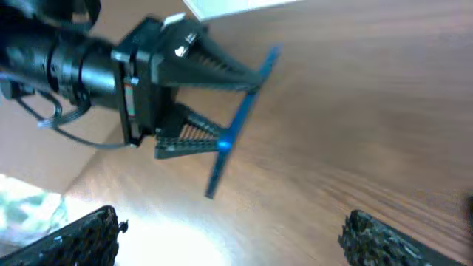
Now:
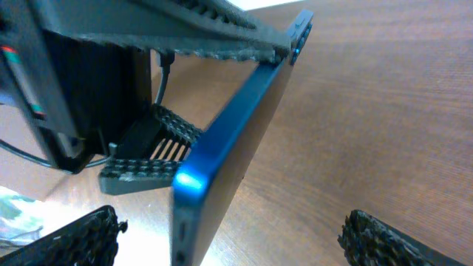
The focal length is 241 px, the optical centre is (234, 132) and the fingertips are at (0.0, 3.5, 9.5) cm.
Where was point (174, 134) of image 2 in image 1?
[193, 121]
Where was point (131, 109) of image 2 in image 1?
[166, 108]
